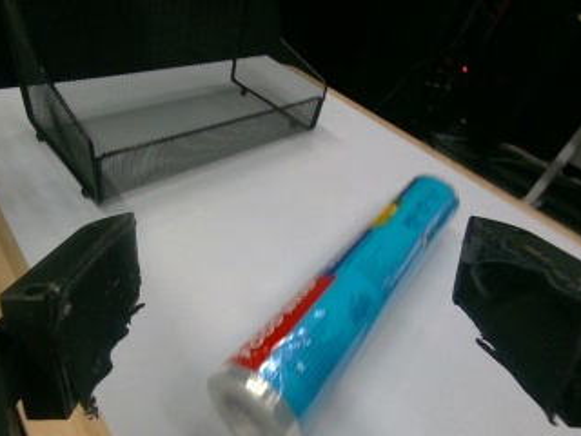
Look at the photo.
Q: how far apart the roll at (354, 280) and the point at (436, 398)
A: ~10.6 centimeters.
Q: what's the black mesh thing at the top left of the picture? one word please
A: tray
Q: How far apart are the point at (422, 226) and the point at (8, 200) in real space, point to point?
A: ~36.7 centimeters.
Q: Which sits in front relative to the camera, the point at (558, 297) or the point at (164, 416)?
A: The point at (558, 297).
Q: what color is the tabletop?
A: the tabletop is white.
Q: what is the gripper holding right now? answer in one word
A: nothing
